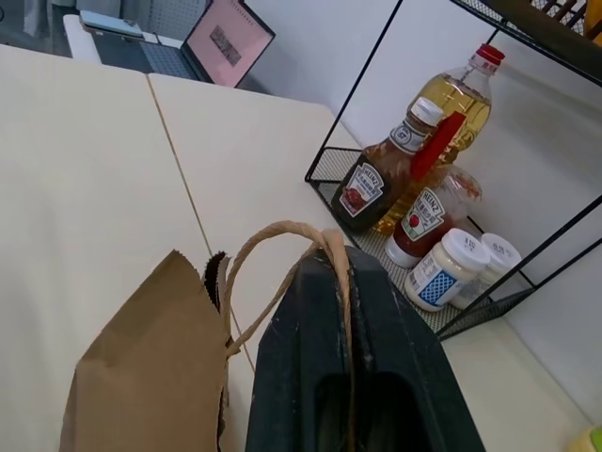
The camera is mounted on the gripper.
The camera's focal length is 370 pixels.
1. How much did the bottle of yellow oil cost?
Can't tell from the photo.
2. For pixel [310, 266] and pixel [392, 143], whose distance to the camera is larger? Answer in JSON.
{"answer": "pixel [392, 143]"}
3. Is pixel [562, 404] at less than 110 centimetres from the camera? Answer in JSON.
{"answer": true}
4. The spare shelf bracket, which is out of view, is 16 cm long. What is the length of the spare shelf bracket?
The spare shelf bracket is 16 cm long.
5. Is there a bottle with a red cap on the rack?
Yes, a bottle with a red cap is on the rack.
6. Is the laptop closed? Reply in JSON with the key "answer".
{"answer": "no"}
